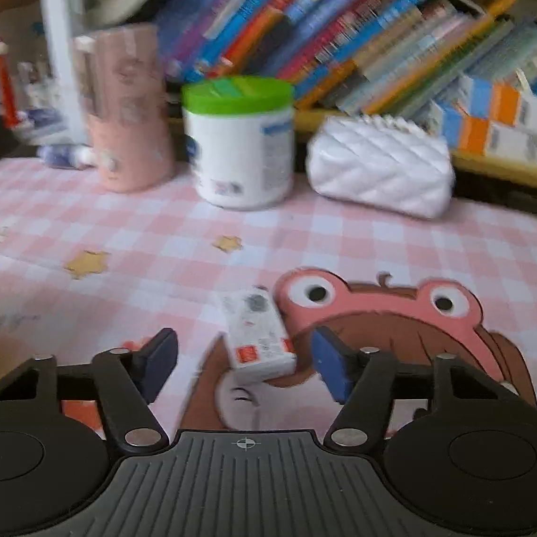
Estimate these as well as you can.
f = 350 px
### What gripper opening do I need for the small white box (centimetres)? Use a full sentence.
The small white box measures 3.2 centimetres across.

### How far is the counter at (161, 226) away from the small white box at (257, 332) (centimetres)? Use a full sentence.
Measured in 3D, the distance from the counter to the small white box is 14.8 centimetres.

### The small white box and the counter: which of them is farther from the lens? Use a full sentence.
Between the small white box and the counter, the object deeper in the scene is the counter.

